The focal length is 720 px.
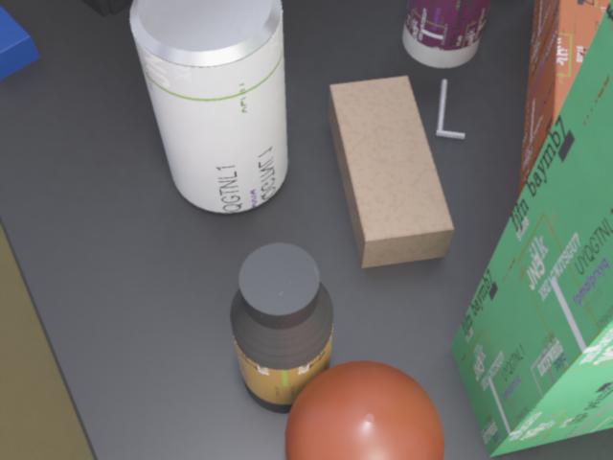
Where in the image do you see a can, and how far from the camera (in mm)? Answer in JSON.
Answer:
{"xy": [217, 96], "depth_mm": 314}

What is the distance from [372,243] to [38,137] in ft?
0.696

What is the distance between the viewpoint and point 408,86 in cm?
40.8

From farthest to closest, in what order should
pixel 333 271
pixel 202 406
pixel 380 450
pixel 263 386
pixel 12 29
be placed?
1. pixel 12 29
2. pixel 333 271
3. pixel 202 406
4. pixel 263 386
5. pixel 380 450

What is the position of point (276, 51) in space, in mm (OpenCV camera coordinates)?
(-13, -79, 319)

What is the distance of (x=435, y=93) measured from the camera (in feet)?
1.461

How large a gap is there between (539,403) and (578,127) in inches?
4.51

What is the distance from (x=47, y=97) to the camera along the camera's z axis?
0.444 m

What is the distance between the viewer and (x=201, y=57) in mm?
297

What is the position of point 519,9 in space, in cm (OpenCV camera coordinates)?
(14.3, -14.8, 48.3)

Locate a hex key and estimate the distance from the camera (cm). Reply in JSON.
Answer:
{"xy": [442, 115], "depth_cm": 43.2}

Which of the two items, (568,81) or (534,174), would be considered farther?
(568,81)

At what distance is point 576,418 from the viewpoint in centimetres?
30.2

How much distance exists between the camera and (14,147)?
0.424 metres

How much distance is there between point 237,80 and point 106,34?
0.658ft

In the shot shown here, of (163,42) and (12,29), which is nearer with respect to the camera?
(163,42)

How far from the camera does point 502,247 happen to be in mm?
267

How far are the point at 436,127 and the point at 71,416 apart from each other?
3.448 ft

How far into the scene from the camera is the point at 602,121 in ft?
0.603
